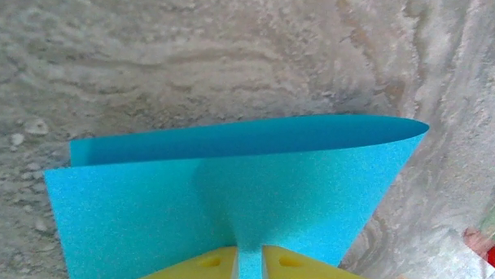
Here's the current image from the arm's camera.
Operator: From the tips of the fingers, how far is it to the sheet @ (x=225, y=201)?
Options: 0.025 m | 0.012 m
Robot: 0.025 m
